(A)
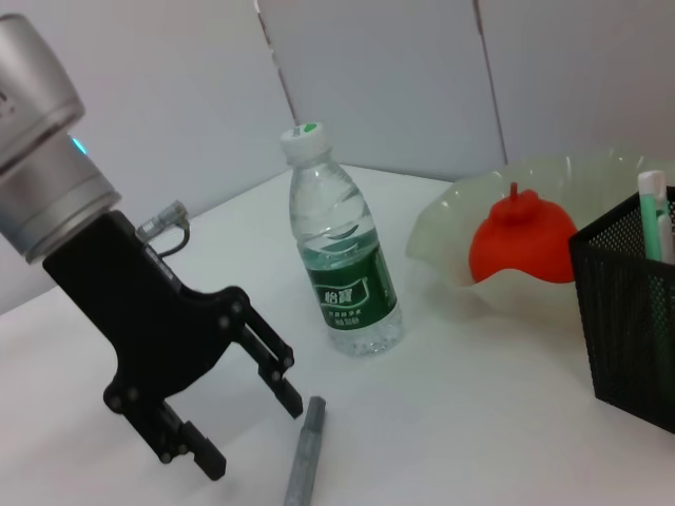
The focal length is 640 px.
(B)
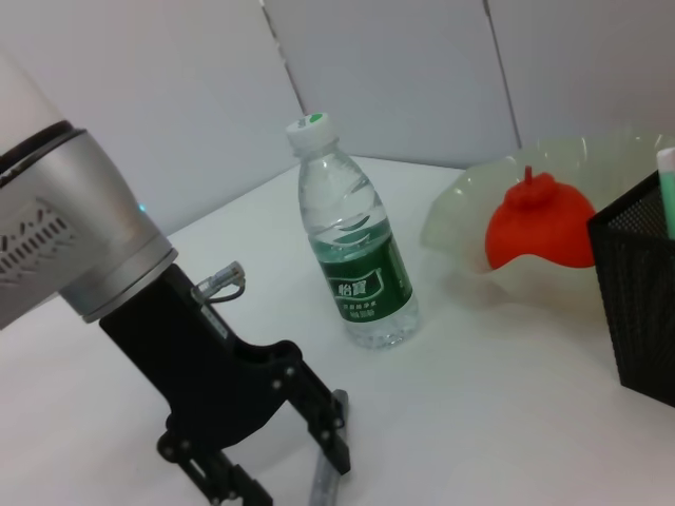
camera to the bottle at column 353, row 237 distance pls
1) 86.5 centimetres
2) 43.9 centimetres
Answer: 2
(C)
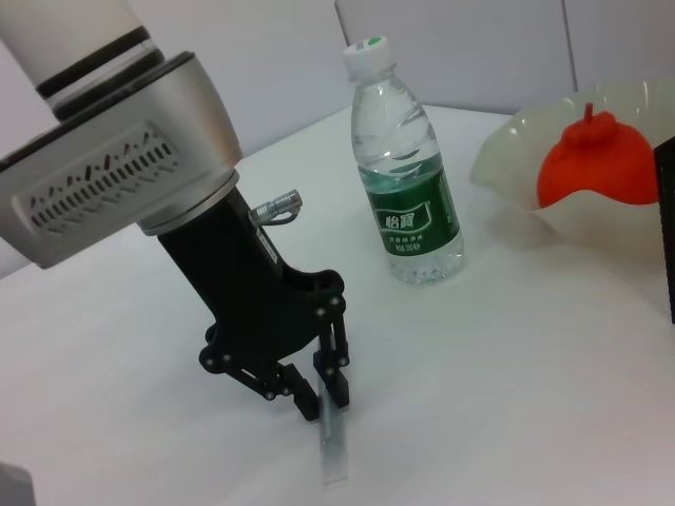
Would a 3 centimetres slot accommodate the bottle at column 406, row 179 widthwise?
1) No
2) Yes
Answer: 1
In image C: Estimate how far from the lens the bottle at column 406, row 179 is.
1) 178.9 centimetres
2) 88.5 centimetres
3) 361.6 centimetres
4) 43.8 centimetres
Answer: 4
